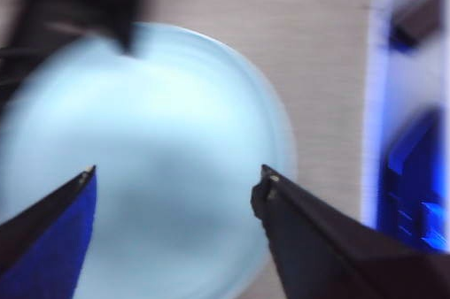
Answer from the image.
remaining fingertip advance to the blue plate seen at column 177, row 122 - 18.6 cm
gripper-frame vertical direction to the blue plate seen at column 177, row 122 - down
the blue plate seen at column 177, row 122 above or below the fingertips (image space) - above
